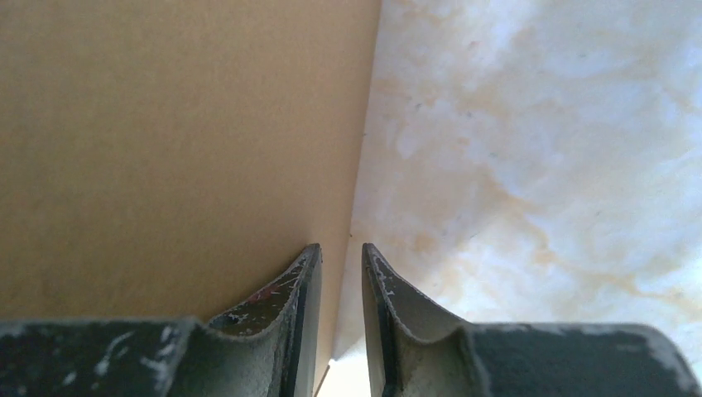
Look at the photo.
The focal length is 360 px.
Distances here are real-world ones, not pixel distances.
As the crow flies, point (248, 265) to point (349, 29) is 11.1 centimeters.
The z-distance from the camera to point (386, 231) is 21.3 centimeters.
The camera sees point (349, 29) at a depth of 15.7 centimeters.
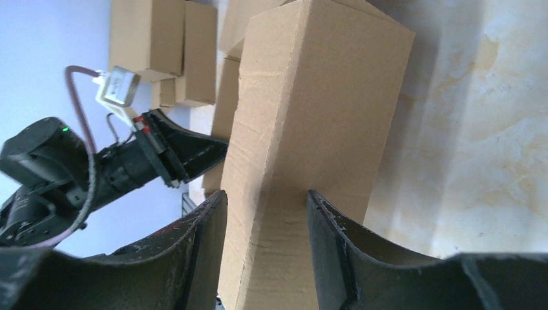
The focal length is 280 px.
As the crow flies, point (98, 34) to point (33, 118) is 24.2 centimeters.
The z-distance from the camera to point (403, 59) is 15.5 centimeters.
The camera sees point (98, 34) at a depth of 65.6 centimeters.
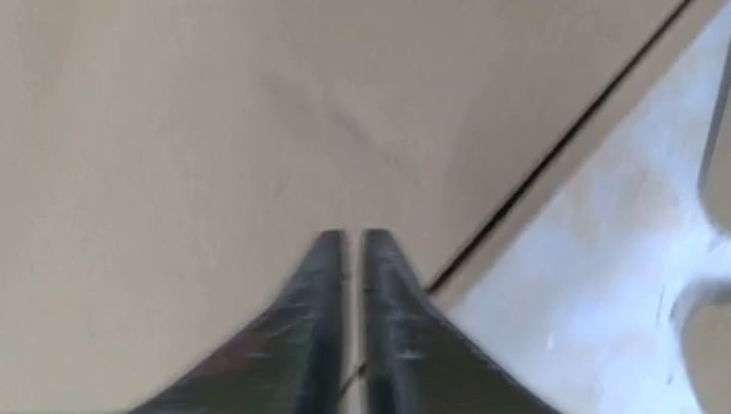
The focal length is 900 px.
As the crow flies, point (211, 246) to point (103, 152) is 3.5 centimeters.
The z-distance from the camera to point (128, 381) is 22.9 centimeters.
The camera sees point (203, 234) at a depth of 21.4 centimeters.
